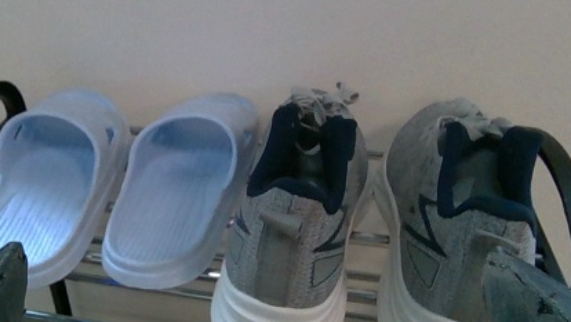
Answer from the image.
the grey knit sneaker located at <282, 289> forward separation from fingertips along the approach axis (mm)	146
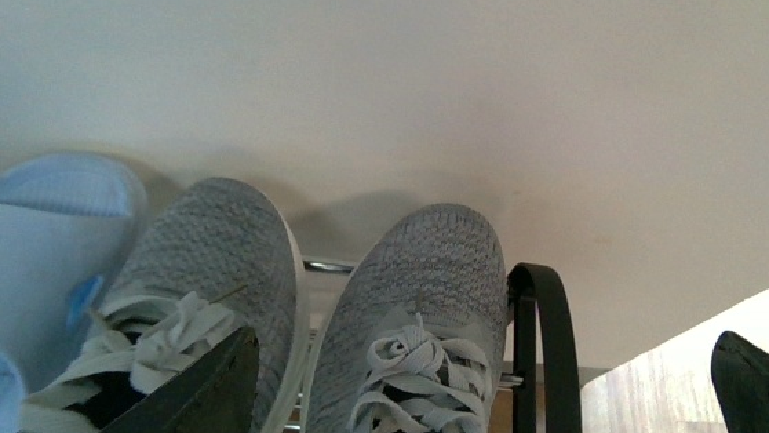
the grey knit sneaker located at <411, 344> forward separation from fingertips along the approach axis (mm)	90
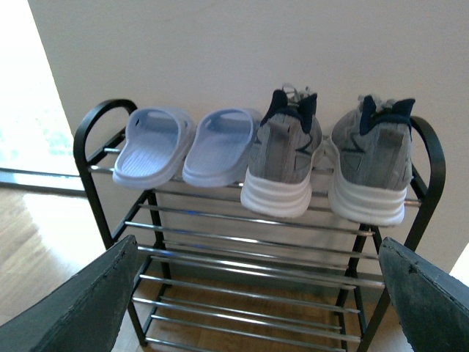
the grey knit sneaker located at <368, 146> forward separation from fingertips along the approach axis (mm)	201
